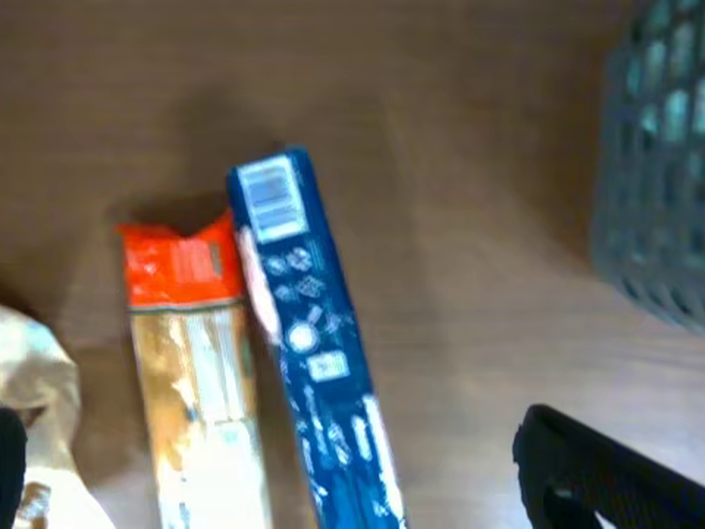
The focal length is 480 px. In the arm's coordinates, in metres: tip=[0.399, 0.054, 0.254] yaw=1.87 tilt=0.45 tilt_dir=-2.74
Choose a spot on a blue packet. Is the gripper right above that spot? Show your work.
Blue packet: pixel (300, 294)
Spot straight below the gripper: (298, 319)
Gap right in the image ~ 0.001 m
Gap up in the image ~ 0.016 m
Image right, in the arm's axes = (cos(yaw), sin(yaw)) = (cos(1.87), sin(1.87)) = (-0.295, 0.956)
Image up, in the arm's axes = (-sin(yaw), cos(yaw)) = (-0.956, -0.295)
Move = gap right * image right + gap up * image up = 0.001 * (-0.295, 0.956) + 0.016 * (-0.956, -0.295) = (-0.016, -0.004) m
Goal = tip + move = (0.399, 0.054) + (-0.016, -0.004) = (0.383, 0.050) m
Length of the move = sqrt((-0.016)**2 + (-0.004)**2) = 0.016 m
Lined up (within 0.02 m)? 0.016 < 0.02, so yes
